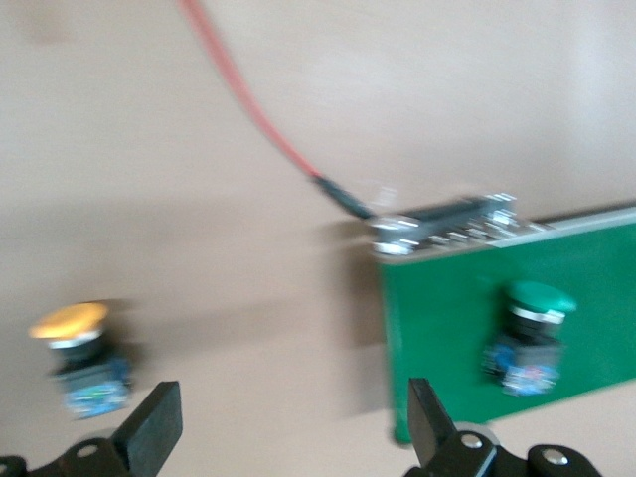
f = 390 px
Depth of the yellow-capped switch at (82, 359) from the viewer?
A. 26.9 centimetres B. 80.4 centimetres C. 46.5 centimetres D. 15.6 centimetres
A
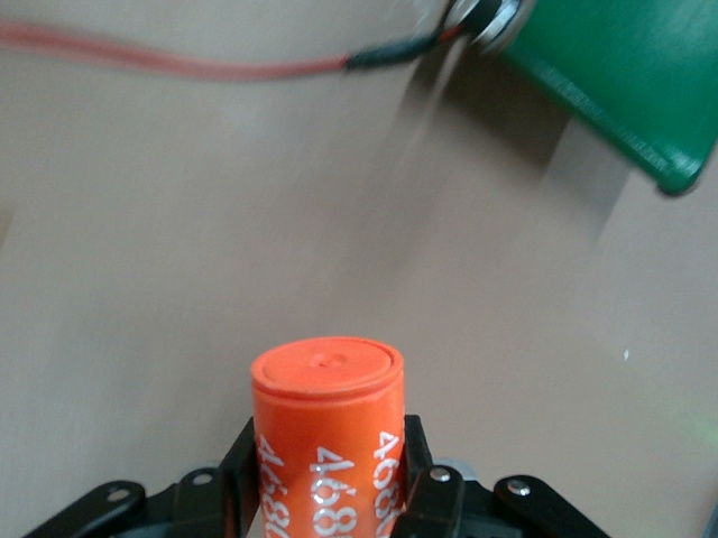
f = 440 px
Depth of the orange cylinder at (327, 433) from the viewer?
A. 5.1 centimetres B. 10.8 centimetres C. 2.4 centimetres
B
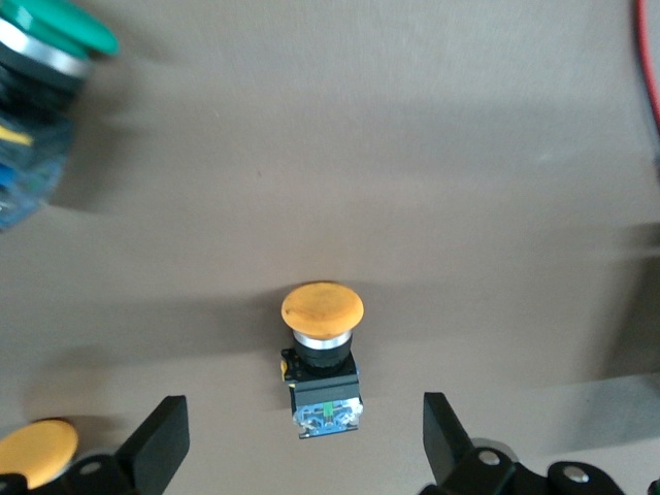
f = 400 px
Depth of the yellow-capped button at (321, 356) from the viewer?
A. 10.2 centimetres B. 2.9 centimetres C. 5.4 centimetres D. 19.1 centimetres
D
